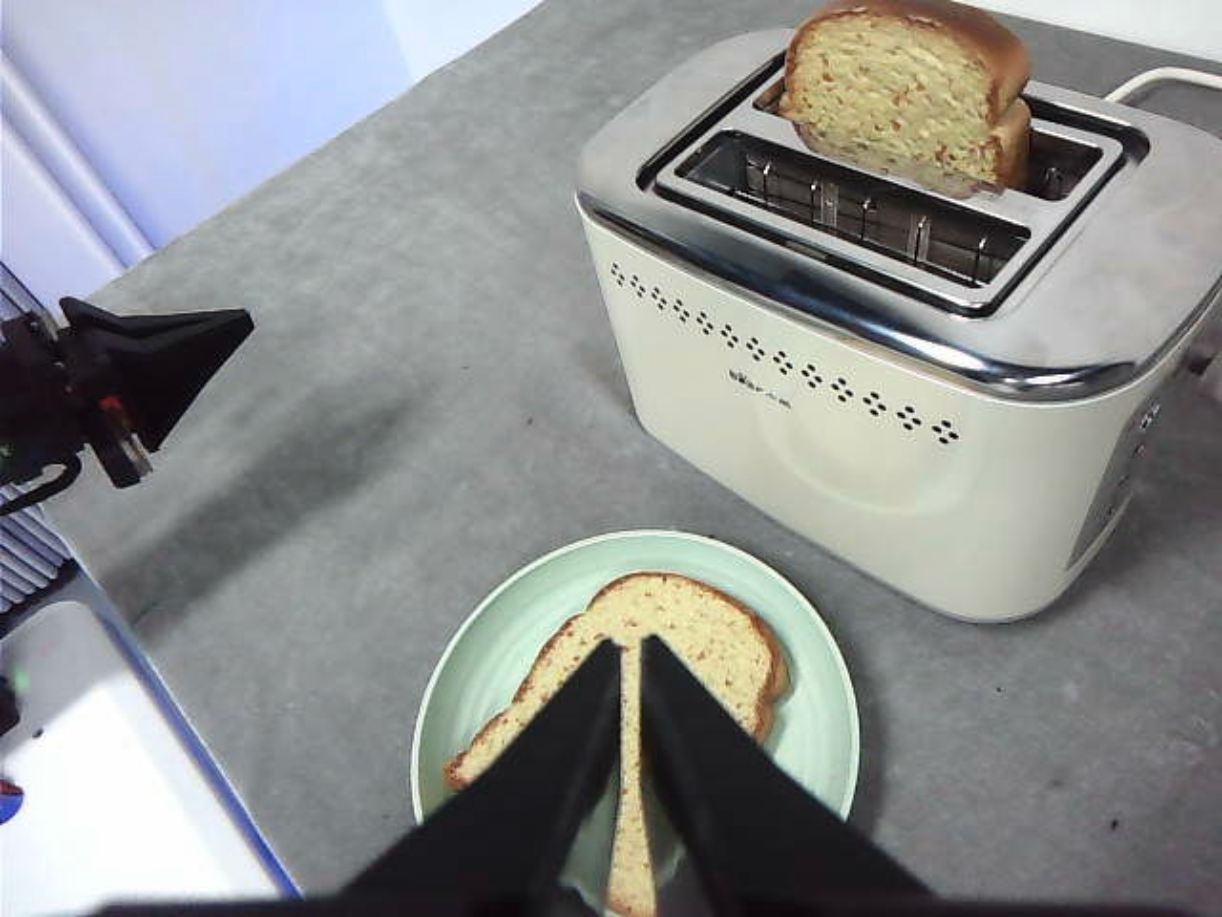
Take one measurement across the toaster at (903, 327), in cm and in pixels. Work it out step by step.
Actual span ≈ 23.3 cm
Endpoints: (604, 297), (1181, 356)
Apparent span = √((1181 - 604)² + (356 - 297)²) = 580 px
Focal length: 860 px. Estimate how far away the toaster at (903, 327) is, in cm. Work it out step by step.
Depth = focal length × actual span / apparent span = 860 × 23.3 / 580 = 34.5 cm
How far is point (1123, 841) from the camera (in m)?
0.345
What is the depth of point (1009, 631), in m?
0.405
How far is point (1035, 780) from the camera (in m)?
0.364
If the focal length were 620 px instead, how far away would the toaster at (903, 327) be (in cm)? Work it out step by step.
Depth = focal length × actual span / apparent span = 620 × 23.3 / 580 = 24.9 cm
